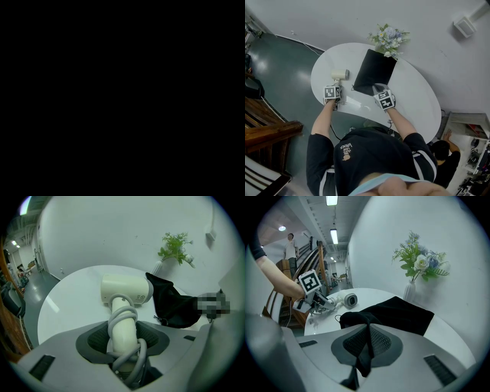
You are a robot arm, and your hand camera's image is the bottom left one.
whether the surface at (123, 261) is farther from the viewer than the surface at (94, 321)
1: No
2: Yes

2

What depth does the camera see the surface at (97, 276) at?
1: 46.2 cm
2: 12.8 cm
3: 87.5 cm
4: 24.4 cm

4

Judging from the image, how far is the surface at (97, 276) from the small label located at (141, 298)?
1: 21.7 cm
2: 6.7 cm
3: 12.1 cm

1

Camera-to-small label located at (141, 298) range?
1: 11.9 cm
2: 16.7 cm

1

From where this photo was taken, how far away is the surface at (113, 264)?
1: 47.4 cm
2: 103.8 cm

1

